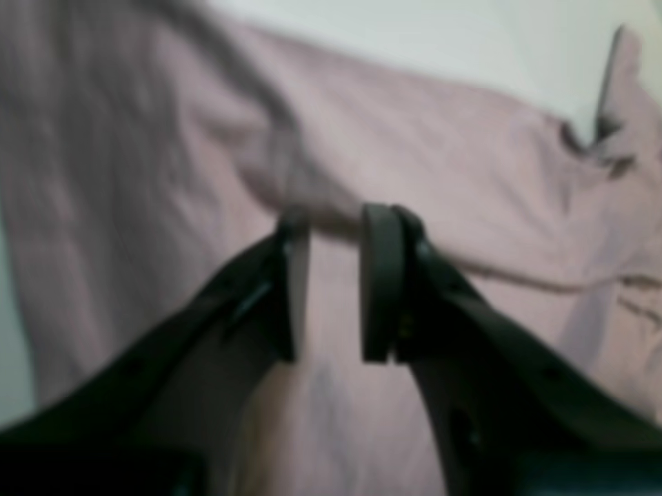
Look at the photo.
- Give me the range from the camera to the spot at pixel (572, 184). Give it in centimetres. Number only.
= 31.2
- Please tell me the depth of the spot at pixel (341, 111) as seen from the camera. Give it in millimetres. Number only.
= 196
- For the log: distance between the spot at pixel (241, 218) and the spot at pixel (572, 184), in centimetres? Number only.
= 28.8
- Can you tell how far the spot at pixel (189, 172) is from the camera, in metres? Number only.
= 0.153
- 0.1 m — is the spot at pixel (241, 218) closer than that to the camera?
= No.
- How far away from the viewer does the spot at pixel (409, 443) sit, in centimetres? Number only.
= 20.1
